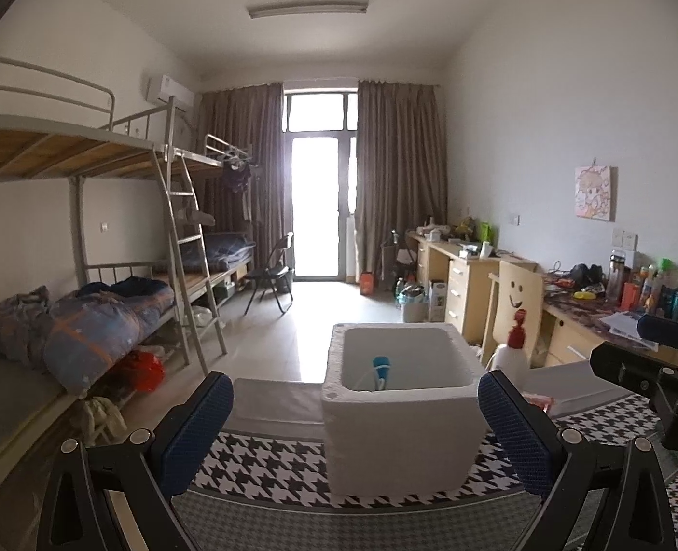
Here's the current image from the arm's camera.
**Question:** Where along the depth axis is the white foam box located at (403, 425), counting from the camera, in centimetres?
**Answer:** 25.6

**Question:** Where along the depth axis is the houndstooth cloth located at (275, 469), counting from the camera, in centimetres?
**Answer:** 33.7

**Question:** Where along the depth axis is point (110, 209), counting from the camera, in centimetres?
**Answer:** 214.4

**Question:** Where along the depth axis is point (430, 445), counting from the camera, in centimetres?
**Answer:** 26.3

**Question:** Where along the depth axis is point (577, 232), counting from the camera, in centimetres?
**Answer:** 134.7

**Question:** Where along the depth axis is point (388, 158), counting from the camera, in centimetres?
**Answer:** 365.8

